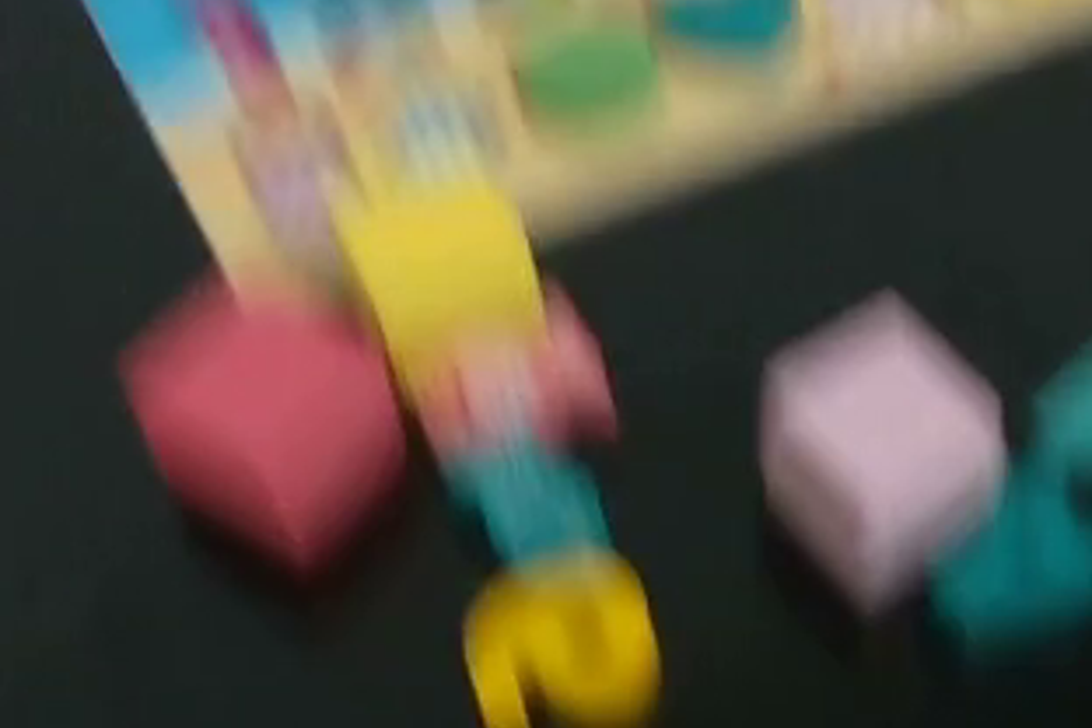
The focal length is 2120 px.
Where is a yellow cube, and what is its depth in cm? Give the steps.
Position in the image: (442, 257)
Endpoints: (363, 298), (526, 244)
Size in the image = √((526 - 363)² + (298 - 244)²) = 172 px
Physical size ≈ 3.7 cm
Depth = focal length × physical size / size in the image = 2120 × 3.7 / 172 = 45.6 cm
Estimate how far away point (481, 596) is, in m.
0.46
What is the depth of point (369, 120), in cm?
52.9
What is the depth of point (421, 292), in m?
0.46
